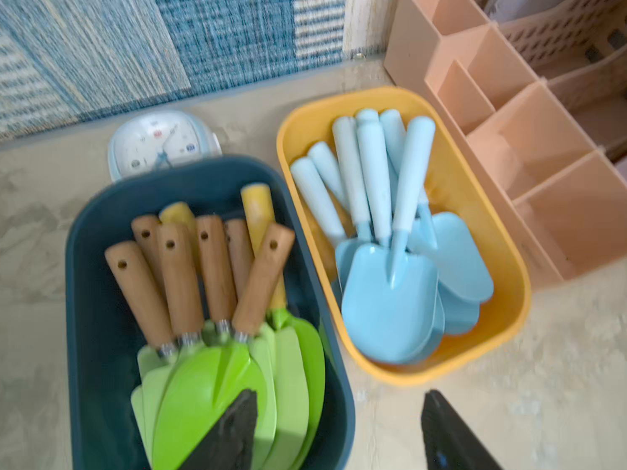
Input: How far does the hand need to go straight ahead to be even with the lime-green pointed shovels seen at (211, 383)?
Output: I'd say 7.8cm.
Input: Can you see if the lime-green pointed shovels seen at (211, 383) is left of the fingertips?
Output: yes
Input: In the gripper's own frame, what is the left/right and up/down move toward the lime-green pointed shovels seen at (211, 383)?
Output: Move the gripper 9.7cm to the left and 9.0cm down.
